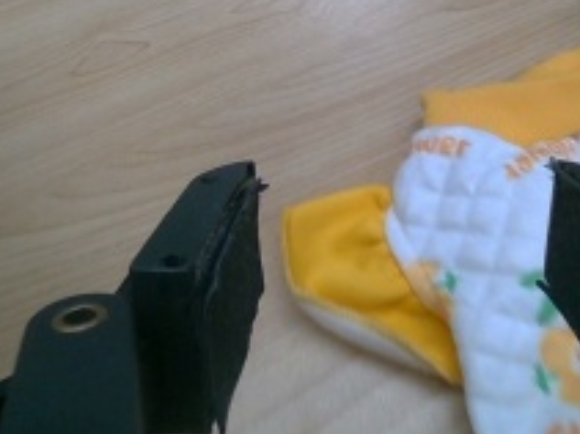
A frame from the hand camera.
From where the picture was taken, the surface at 460,317 is about 16.1 cm away.
Taking depth into account, the surface at 567,350 and the surface at 465,64 are 12.1 cm apart.
The estimated depth of the surface at 567,350 from the camera is 15.4 cm.
